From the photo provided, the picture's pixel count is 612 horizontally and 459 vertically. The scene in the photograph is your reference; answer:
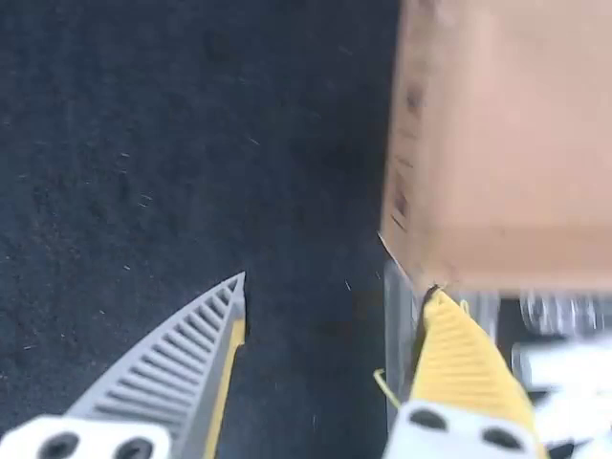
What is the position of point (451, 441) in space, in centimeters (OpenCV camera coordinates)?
(2.6, 3.6, 7.2)

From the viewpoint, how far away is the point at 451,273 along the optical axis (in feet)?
0.43

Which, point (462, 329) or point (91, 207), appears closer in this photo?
point (462, 329)

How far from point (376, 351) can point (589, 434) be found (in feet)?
0.37

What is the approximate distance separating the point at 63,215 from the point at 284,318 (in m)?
0.10

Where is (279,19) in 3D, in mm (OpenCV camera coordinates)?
(-6, -79, 168)

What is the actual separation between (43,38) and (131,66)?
3.5cm

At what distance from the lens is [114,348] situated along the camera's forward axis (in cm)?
19.8

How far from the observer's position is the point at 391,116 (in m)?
0.18

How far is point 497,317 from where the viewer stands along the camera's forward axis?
194 mm

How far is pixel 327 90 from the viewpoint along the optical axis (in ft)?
0.57

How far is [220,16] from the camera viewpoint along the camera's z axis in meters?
0.17

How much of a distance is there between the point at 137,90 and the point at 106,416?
13.2 centimetres

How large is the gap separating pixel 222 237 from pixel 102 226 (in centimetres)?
5.1

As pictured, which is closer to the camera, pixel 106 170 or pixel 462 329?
pixel 462 329

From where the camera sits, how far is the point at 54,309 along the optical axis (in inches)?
7.63

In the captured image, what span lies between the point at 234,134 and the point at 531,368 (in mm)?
168

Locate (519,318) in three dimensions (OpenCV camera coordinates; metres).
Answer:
(0.100, 0.042, 0.194)

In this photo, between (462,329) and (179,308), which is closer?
(462,329)

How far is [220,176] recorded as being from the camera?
0.595 feet

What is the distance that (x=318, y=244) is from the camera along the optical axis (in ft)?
0.62
